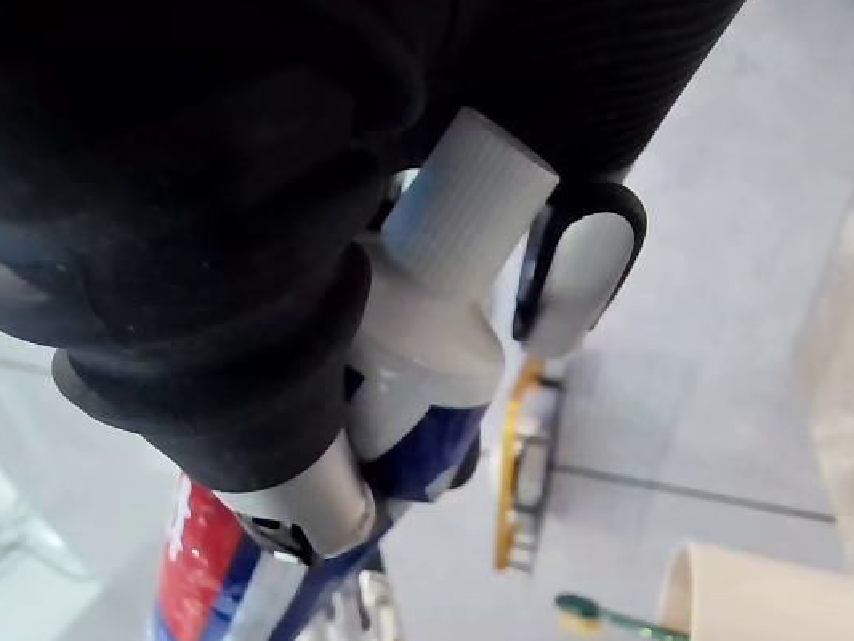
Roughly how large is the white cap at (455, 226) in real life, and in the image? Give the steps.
True span ≈ 2.7 cm
Edges: (419, 281), (515, 137)
Span in the image = √((515 - 419)² + (281 - 137)²) = 173 px
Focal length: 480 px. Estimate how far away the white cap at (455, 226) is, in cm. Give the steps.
Depth = focal length · true span / span in the image = 480 · 2.7 / 173 = 7.5 cm
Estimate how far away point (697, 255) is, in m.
0.463
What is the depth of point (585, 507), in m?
0.724
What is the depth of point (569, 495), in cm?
72.6
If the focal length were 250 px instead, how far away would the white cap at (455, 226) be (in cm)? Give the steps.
Depth = focal length · true span / span in the image = 250 · 2.7 / 173 = 3.9 cm
